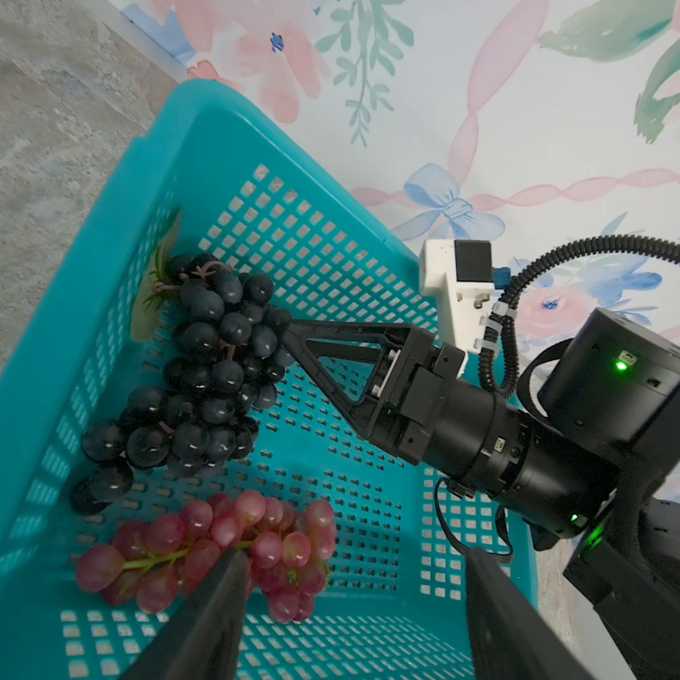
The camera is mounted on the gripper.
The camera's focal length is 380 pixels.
Can you tell me whether the green leaf @ (609, 29) is within 20 cm of the gripper's fingertips in a straight line? (yes/no) -> no
The teal basket @ (408, 579) left of gripper? (yes/no) -> no
Does the gripper overshoot the teal basket @ (408, 579) with its fingertips when it advances 25 cm in its pointing direction? (yes/no) -> yes
To get to the green leaf @ (609, 29), what vertical direction in the photo does the teal basket @ (408, 579) need to move in? -> up
